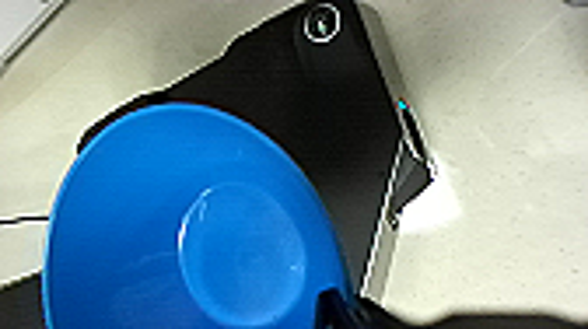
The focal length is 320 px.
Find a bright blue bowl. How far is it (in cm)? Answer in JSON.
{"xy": [194, 243], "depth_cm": 19.8}
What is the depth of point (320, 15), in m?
0.45
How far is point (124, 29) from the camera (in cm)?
97.6
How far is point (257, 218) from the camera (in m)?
0.18
